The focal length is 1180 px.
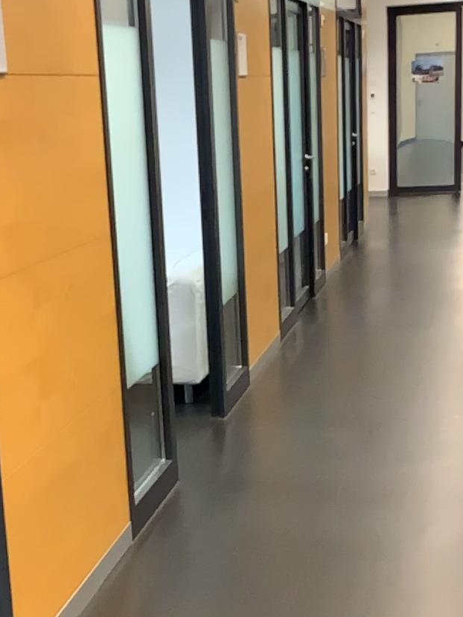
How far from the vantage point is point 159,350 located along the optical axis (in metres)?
4.58

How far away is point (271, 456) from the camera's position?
4834 mm

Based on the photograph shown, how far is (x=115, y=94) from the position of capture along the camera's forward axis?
13.7 ft

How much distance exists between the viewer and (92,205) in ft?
12.3

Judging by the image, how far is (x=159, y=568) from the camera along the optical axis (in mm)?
3817

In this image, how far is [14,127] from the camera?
10.1ft

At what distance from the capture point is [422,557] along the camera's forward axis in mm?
3791
